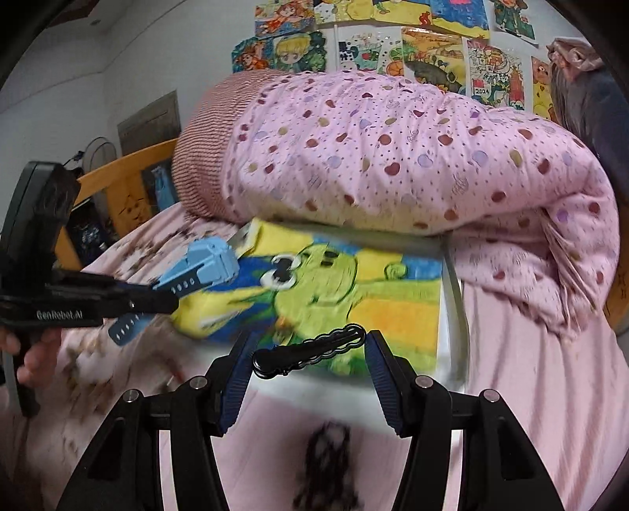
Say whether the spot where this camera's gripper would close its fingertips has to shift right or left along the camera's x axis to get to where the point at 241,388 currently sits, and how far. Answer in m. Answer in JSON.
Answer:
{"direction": "left", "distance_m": 0.030}

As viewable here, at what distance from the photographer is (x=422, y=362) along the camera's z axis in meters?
0.224

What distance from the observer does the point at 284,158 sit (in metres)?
0.339

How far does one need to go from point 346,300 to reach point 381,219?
4.56 inches

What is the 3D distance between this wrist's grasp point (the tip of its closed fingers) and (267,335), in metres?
0.156

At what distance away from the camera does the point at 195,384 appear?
0.073 metres

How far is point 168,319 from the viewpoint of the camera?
267 mm

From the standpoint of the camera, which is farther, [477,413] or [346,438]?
[346,438]

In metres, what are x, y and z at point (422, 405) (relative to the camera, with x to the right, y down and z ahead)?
(0.036, 0.042, 0.064)

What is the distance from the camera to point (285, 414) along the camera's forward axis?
0.200 meters

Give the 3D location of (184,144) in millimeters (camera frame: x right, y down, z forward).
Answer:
(-298, -309, 460)

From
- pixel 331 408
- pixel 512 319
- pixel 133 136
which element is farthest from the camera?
pixel 133 136

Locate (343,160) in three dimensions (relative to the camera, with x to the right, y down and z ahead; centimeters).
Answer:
(4.3, -14.9, 29.2)

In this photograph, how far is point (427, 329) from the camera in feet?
0.841

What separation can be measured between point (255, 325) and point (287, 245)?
6.63 inches

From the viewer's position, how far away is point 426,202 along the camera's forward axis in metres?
0.255

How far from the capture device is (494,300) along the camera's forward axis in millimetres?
270

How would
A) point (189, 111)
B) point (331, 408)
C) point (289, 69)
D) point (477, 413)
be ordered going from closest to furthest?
1. point (477, 413)
2. point (331, 408)
3. point (289, 69)
4. point (189, 111)

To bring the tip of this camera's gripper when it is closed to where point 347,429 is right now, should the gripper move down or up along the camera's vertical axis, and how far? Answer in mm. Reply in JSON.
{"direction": "down", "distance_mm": 102}

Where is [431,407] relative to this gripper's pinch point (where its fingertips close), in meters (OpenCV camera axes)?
(0.036, 0.004, -0.070)

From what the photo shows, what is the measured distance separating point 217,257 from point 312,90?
0.389 meters

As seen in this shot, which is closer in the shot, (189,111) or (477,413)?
(477,413)

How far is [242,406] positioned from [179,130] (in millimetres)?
1589

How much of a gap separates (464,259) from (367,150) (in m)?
0.218

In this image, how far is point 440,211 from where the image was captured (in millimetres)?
255

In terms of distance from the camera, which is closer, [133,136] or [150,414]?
[150,414]

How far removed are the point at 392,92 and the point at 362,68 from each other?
0.666 metres
